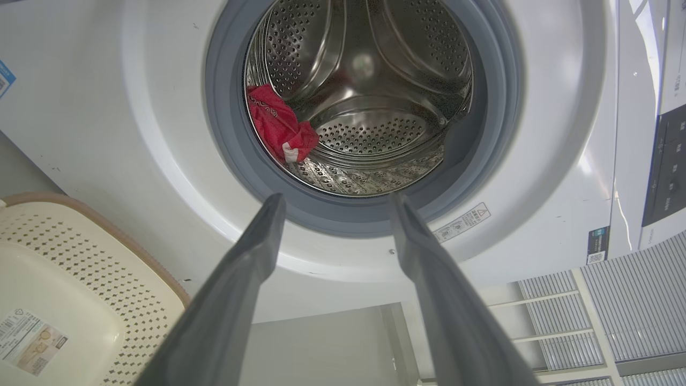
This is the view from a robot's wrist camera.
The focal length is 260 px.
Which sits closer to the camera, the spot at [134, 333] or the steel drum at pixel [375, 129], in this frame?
spot at [134, 333]
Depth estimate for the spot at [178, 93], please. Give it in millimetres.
307
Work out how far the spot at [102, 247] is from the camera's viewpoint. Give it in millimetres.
356
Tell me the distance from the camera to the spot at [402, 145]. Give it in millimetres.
745
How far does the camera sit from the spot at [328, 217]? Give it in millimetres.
391
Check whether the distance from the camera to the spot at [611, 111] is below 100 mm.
Nope
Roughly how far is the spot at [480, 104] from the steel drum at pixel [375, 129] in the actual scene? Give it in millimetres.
445
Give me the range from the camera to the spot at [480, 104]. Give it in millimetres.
287
